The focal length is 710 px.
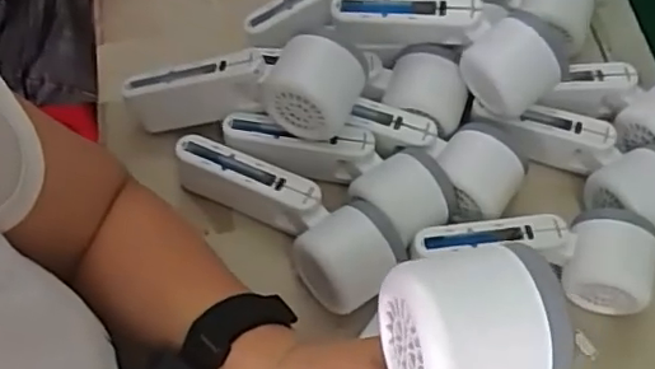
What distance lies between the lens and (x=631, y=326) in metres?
0.486

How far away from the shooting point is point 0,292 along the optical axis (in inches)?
11.44

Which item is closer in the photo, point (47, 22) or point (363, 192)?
point (363, 192)

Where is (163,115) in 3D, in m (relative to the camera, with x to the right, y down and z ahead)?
(-0.114, -0.048, 0.504)

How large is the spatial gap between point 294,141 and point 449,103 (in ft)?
0.372

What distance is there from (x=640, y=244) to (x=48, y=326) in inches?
13.62

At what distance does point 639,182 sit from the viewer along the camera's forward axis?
0.481m

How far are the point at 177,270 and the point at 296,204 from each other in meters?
0.110

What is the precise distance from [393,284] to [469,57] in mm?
277

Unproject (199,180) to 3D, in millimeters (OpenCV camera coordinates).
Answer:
(-89, -3, 503)

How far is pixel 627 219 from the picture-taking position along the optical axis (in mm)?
459

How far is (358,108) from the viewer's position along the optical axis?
0.503 meters

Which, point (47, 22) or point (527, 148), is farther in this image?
point (47, 22)

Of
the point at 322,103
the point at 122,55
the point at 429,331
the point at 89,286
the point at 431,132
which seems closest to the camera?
the point at 429,331

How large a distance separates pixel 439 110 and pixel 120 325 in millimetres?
261

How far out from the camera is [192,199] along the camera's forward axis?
504 mm

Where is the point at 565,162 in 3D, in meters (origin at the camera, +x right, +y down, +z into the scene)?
(0.175, -0.016, 0.519)

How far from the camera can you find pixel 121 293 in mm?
363

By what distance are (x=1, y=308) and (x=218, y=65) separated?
0.242 meters

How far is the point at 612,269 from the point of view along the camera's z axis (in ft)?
1.474

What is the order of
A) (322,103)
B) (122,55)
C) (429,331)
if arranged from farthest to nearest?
(122,55) > (322,103) > (429,331)

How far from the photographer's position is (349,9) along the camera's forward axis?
49.5cm
